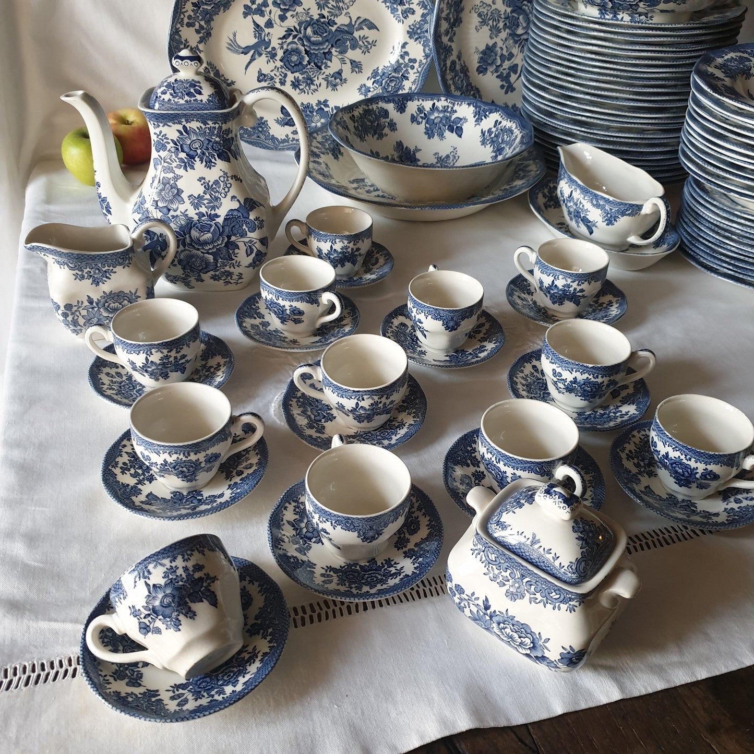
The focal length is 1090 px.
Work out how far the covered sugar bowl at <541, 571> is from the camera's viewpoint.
I'd estimate 691 mm.
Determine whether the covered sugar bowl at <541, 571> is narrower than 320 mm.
yep
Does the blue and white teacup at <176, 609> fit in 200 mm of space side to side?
yep
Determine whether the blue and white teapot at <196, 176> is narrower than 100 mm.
nope
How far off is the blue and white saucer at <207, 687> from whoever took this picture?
I'd estimate 682 mm.
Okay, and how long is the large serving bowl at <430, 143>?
225 mm.
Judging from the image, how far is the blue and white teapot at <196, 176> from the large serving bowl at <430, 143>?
It comes to 377 mm.
